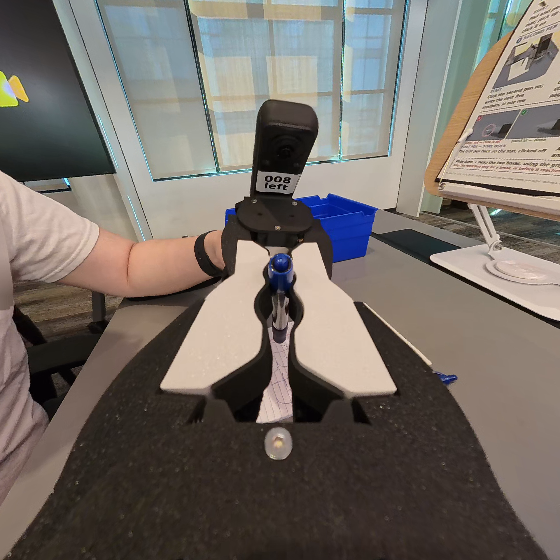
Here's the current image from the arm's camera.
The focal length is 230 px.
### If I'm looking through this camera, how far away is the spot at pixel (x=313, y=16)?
232.4 cm

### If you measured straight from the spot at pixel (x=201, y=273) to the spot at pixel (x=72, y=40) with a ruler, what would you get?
268.3 cm

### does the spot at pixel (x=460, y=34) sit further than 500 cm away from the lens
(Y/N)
N

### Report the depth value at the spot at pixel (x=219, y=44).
222.6 cm

